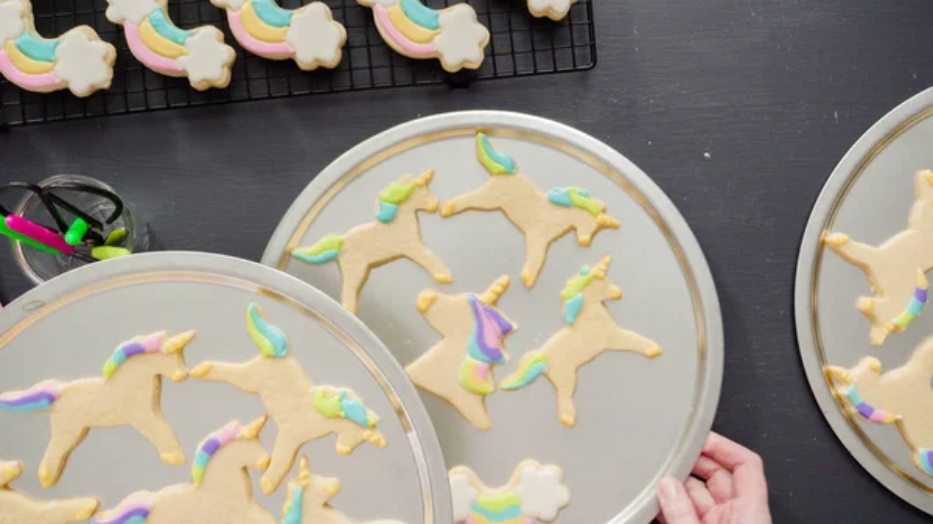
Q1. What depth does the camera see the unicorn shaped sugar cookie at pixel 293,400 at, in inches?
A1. approx. 28.8 in

